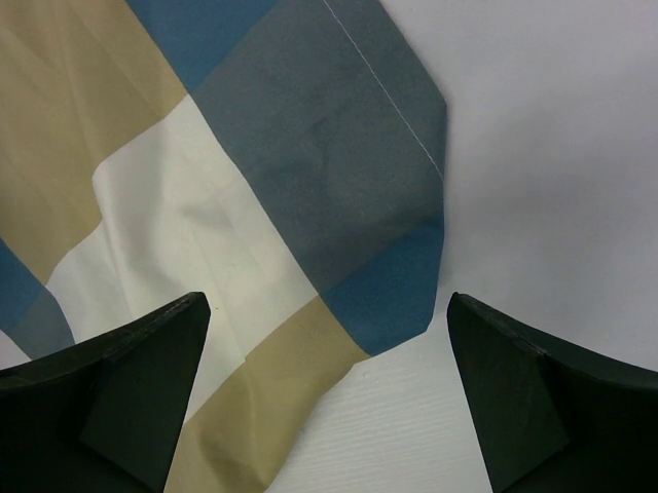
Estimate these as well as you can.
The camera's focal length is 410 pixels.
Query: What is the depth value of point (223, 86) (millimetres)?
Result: approx. 223 millimetres
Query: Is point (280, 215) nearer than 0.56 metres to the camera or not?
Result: yes
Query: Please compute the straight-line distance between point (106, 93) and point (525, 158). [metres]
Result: approx. 0.234 metres
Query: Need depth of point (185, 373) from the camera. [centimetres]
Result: approx. 12.8 centimetres
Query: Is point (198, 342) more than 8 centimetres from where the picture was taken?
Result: yes
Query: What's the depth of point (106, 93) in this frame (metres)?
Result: approx. 0.234 metres
